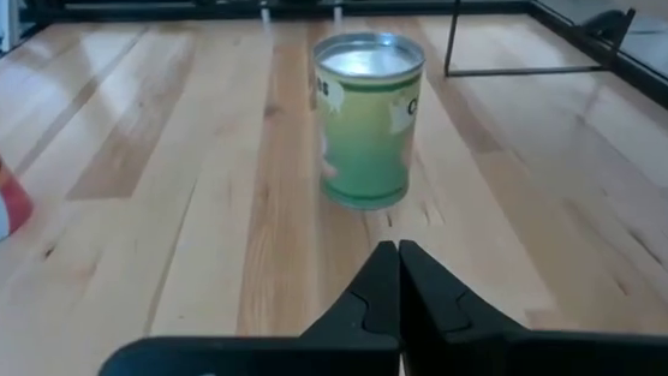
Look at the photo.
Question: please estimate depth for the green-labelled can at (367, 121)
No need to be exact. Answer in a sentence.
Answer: It's 9 inches away.

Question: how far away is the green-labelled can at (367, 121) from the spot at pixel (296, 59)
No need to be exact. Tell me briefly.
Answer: Approximately 11 inches.

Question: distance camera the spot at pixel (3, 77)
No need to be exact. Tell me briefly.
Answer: Roughly 17 inches from the viewpoint.

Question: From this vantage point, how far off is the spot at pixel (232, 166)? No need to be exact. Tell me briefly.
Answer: 12 inches.

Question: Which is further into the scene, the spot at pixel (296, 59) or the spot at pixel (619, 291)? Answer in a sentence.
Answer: The spot at pixel (296, 59) is the more distant one.

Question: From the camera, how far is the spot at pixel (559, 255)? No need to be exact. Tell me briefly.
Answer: Around 9 inches.

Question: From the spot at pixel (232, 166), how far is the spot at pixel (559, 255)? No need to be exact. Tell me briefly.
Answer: Around 10 inches, point to point.

